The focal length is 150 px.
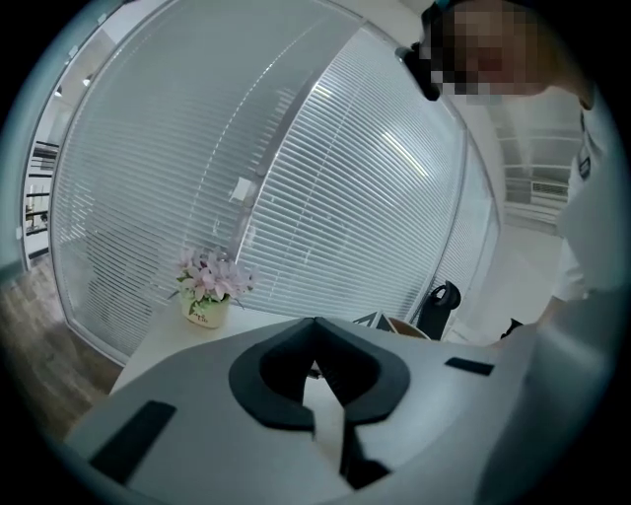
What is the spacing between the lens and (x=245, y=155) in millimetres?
380

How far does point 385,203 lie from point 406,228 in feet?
0.607

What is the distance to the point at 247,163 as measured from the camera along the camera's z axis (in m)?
0.388

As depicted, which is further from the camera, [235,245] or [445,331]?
[445,331]

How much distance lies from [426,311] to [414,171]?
0.819 m

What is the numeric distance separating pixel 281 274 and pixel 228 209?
277 millimetres

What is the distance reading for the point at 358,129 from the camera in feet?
1.561

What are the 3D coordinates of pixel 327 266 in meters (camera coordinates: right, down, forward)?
(0.046, 0.064, 0.570)

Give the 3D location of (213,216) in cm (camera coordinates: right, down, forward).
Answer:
(-30.6, -10.2, 38.9)

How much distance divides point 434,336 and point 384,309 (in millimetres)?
599

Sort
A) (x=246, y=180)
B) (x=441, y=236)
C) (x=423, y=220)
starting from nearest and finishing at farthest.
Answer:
(x=246, y=180), (x=423, y=220), (x=441, y=236)

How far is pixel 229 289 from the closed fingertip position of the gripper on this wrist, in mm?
260

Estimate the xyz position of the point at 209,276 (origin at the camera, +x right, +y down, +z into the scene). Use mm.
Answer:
(-209, 52, 255)

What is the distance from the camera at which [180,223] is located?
35.6cm

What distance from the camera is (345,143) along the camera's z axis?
47.6 cm

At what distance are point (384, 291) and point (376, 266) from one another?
6.47 inches

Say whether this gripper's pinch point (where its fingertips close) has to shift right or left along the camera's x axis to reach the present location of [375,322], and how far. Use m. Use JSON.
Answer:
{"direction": "right", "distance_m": 0.071}

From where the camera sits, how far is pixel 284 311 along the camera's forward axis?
0.550 metres

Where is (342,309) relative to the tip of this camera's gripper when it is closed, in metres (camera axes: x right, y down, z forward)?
(0.114, 0.215, 0.534)

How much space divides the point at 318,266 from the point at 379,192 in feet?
1.284

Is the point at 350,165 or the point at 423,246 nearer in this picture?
the point at 350,165

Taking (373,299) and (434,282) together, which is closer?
(373,299)

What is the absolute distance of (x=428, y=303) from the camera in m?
0.767

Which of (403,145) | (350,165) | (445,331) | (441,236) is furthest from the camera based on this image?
(445,331)

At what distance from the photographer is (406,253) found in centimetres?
70.0

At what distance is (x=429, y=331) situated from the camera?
80.1 cm

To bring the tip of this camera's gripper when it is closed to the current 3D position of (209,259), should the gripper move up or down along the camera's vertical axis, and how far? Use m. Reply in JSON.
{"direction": "up", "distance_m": 0.032}
